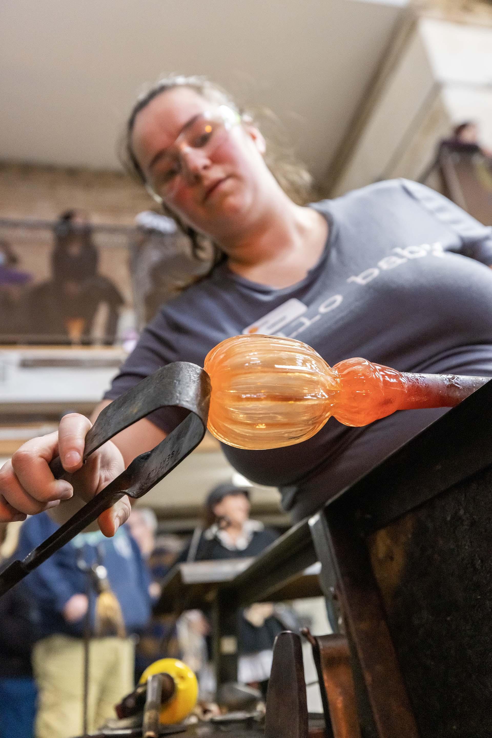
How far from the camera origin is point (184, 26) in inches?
191

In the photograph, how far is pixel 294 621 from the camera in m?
3.14

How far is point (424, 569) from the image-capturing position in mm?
494

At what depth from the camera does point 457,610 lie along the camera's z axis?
0.45 m

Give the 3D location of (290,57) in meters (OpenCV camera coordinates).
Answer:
(0.43, -3.02, 5.24)

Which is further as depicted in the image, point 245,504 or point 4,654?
point 245,504

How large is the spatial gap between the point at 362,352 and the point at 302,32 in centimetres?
538

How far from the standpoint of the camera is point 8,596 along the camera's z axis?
6.66ft

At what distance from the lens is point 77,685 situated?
2.02m

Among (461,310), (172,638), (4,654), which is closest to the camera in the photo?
(461,310)

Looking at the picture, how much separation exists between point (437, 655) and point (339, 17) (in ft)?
18.6

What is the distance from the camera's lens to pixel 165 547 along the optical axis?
14.0 ft

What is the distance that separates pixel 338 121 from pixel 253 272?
5.76 metres

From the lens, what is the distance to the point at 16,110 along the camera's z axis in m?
5.56

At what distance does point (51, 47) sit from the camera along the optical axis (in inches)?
194

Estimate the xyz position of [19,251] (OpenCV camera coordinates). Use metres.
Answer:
(-2.06, -1.07, 4.92)

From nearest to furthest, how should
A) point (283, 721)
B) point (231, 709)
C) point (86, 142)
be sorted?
point (283, 721)
point (231, 709)
point (86, 142)

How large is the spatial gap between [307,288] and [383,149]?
513 cm

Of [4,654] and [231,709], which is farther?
[4,654]

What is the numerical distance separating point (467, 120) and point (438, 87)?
1.57 feet

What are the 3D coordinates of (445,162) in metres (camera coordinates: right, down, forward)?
(1.37, -1.42, 3.72)

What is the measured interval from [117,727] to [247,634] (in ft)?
6.53

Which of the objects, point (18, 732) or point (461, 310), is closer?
point (461, 310)
